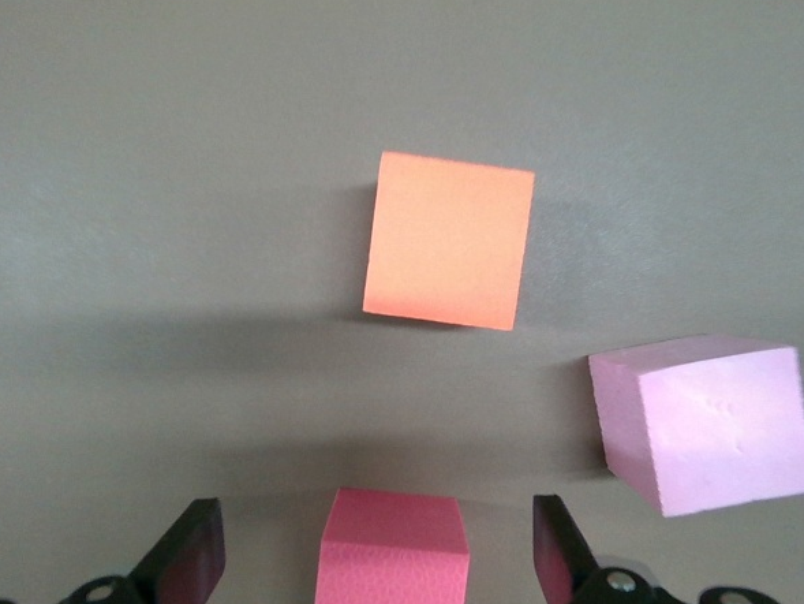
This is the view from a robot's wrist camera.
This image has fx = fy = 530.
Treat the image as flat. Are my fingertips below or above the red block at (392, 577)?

In the image, the fingertips are above the red block at (392, 577).

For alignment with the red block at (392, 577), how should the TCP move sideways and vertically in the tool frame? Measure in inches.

Shift it 0.1 inches right and 1.9 inches down.

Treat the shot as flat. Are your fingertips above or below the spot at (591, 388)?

In the shot, the fingertips are below the spot at (591, 388).

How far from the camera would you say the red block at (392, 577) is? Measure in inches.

Roughly 8.2 inches from the viewpoint.

